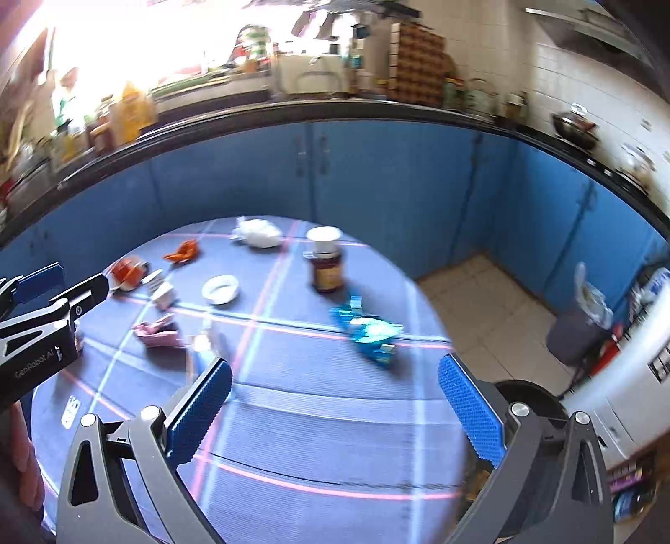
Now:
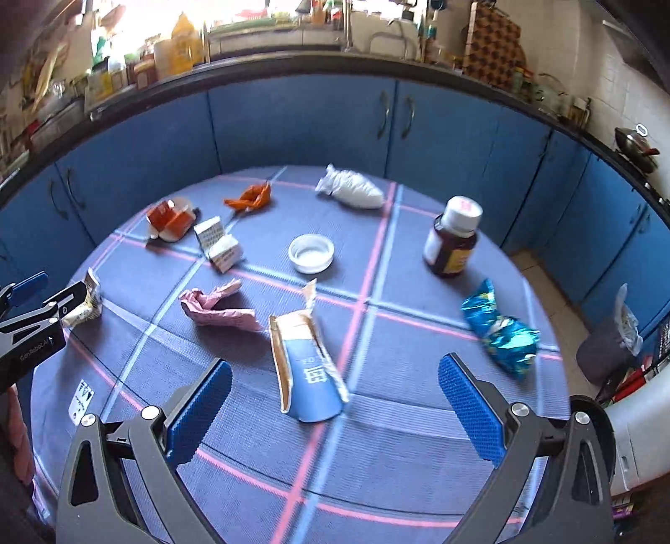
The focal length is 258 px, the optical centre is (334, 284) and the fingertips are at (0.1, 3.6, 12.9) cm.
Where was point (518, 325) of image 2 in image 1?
[378, 322]
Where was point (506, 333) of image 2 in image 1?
[364, 330]
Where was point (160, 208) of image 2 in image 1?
[119, 265]
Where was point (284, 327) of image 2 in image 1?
[197, 343]
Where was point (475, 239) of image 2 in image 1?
[340, 258]
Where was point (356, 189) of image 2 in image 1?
[258, 234]
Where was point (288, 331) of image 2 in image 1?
[200, 345]
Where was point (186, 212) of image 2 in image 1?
[137, 267]
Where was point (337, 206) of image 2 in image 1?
[247, 249]
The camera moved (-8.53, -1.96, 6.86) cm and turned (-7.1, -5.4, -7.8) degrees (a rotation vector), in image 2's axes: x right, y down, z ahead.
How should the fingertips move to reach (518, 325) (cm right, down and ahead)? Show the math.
In image 1: (378, 322)
Lens distortion: too large to triangulate
Depth ~ 16.4 cm
Right of the camera ~ 14.5 cm
Down from the camera ~ 3.3 cm
Offset = (right, down, depth) - fingertips = (14.5, 3.3, 16.4) - (0.1, 3.6, 12.9) = (14.4, -0.3, 3.5) cm
Between the fingers? no
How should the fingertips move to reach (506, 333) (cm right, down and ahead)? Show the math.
In image 1: (364, 330)
Lens distortion: too large to triangulate
Depth ~ 16.3 cm
Right of the camera ~ 13.1 cm
Down from the camera ~ 3.8 cm
Offset = (right, down, depth) - fingertips = (13.1, 3.8, 16.3) - (0.1, 3.6, 12.9) = (13.0, 0.2, 3.4) cm
Between the fingers? no
